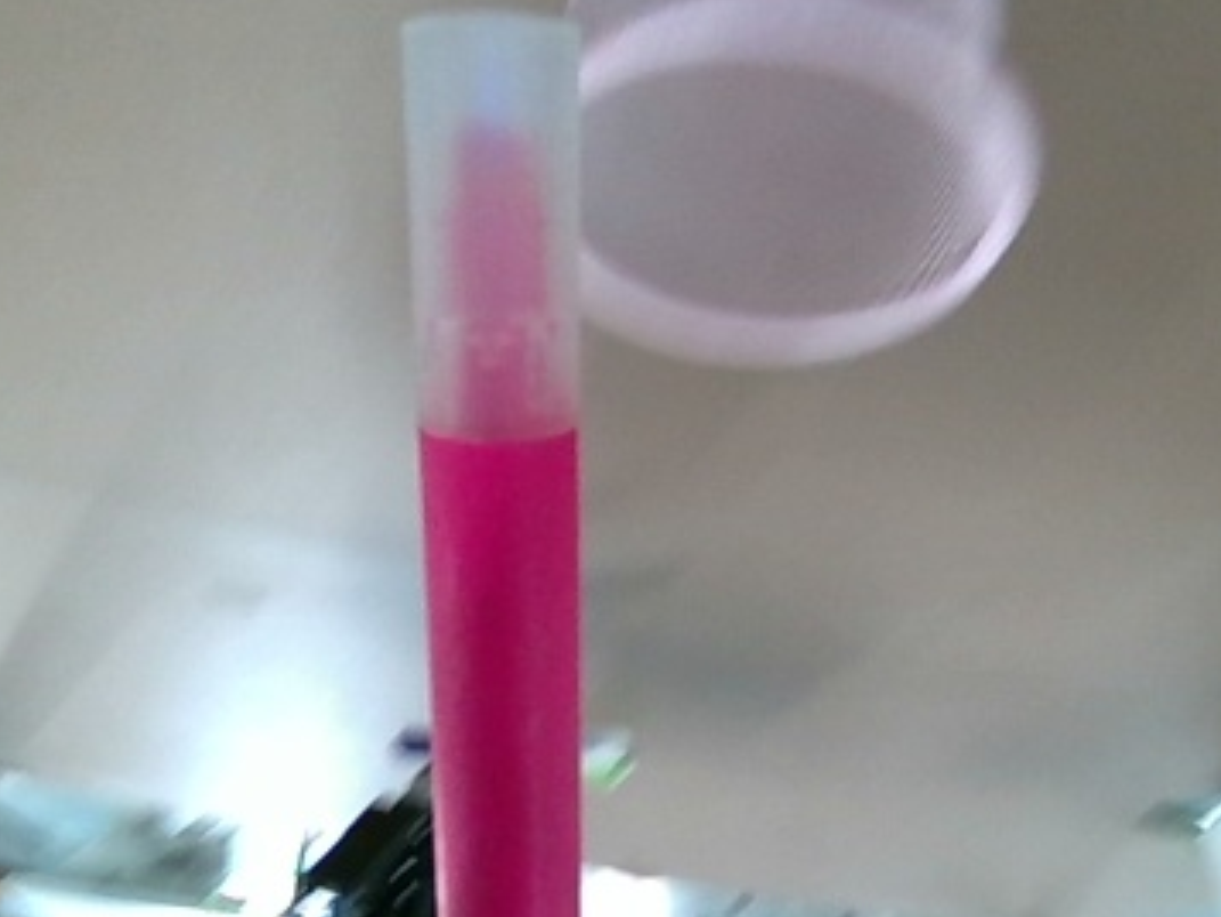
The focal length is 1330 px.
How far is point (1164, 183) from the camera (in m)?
0.350
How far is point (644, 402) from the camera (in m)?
0.487
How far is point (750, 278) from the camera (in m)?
0.277
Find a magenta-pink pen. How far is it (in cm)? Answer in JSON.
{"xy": [504, 648], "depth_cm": 12.4}
